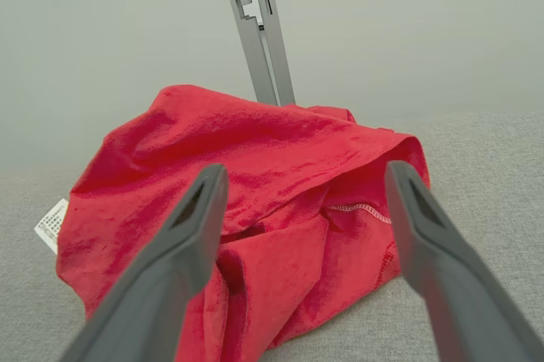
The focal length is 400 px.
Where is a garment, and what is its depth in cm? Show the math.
Location: (308, 247)
Edges: (154, 101), (324, 321)
Span in the image = sqrt((324 - 154)^2 + (321 - 101)^2) = 278 px
True span: about 17.7 cm
Distance from the camera = focal length * true span / span in the image = 400 * 17.7 / 278 = 25.5 cm
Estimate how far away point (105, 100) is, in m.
0.853
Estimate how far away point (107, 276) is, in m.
0.238
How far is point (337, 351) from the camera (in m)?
0.230
